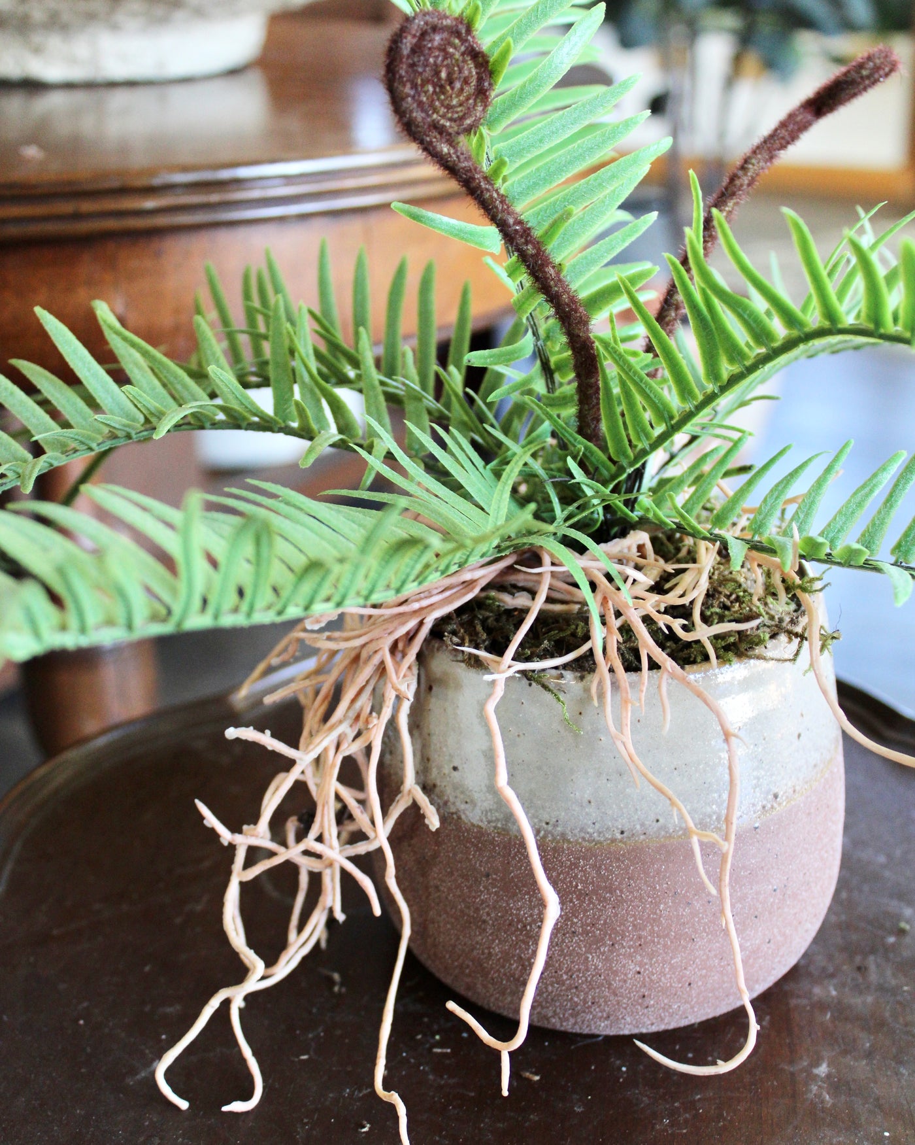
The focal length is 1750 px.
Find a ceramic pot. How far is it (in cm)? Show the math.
Location: (619, 841)
Endpoints: (399, 862), (842, 821)
Span in the image = sqrt((842 - 399)^2 + (862 - 821)^2) = 445 px
Physical span ≈ 14.3 cm
Distance = focal length * physical span / span in the image = 1750 * 14.3 / 445 = 56.2 cm
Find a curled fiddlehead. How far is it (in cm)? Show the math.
Location: (440, 128)
Endpoints: (410, 18), (605, 444)
Span in the image = sqrt((605 - 410)^2 + (444 - 18)^2) = 469 px
Physical span ≈ 13.2 cm
Distance = focal length * physical span / span in the image = 1750 * 13.2 / 469 = 49.3 cm
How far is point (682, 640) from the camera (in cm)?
56.8
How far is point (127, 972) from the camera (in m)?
0.647
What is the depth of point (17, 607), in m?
0.433
